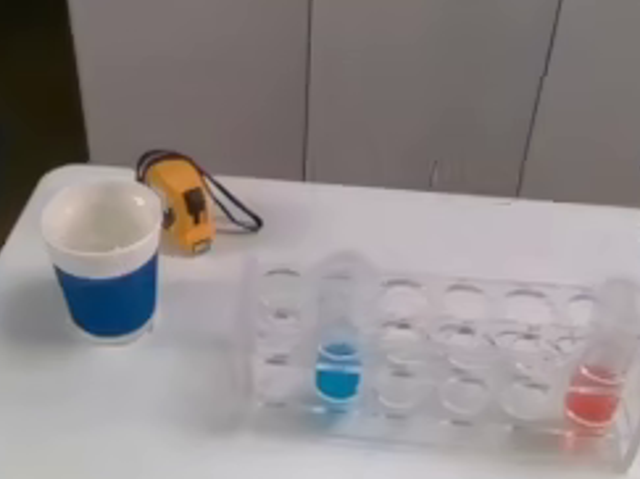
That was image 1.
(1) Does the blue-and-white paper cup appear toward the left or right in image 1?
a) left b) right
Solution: a
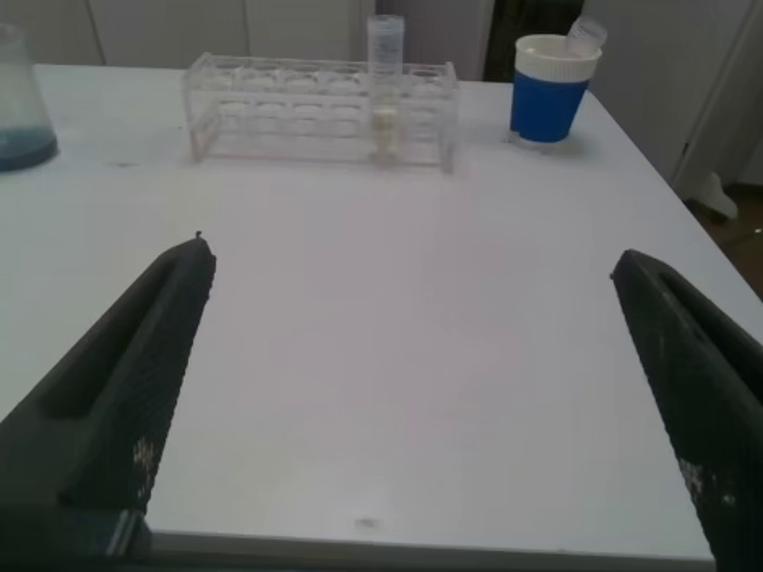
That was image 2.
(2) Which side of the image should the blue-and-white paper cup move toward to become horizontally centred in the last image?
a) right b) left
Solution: b
